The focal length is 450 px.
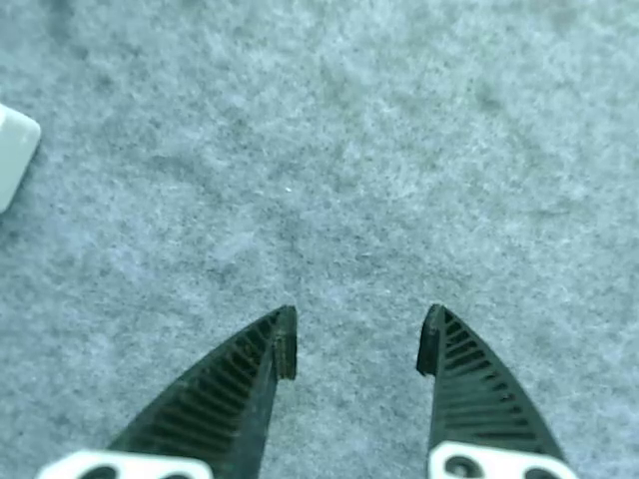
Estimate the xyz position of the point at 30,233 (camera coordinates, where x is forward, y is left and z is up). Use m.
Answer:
(0.130, 0.086, 0.002)

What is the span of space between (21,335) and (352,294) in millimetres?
97

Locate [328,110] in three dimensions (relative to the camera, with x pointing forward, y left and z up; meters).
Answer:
(0.134, 0.000, 0.039)

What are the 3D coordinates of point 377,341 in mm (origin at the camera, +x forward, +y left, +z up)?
(137, -15, -31)

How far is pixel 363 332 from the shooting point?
137 millimetres

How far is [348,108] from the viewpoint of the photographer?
0.440ft

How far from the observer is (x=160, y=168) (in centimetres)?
13.2

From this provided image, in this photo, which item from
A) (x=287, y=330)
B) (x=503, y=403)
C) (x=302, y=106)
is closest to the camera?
(x=503, y=403)

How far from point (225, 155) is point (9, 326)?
8.0 centimetres

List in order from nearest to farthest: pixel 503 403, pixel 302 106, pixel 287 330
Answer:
pixel 503 403 → pixel 287 330 → pixel 302 106

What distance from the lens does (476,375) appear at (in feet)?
0.318

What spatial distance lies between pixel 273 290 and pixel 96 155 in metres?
0.064

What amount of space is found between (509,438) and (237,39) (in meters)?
0.122

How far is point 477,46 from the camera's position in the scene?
5.37 inches

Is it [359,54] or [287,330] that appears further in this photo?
[359,54]

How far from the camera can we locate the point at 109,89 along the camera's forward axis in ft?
0.426

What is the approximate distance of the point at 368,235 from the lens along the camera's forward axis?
0.136 meters

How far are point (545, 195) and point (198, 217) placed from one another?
0.346 feet

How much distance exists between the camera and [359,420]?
0.452ft

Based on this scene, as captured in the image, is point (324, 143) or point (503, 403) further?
point (324, 143)

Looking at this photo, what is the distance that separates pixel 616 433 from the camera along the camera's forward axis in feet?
0.472

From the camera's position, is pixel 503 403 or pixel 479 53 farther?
pixel 479 53

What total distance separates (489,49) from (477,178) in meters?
0.039
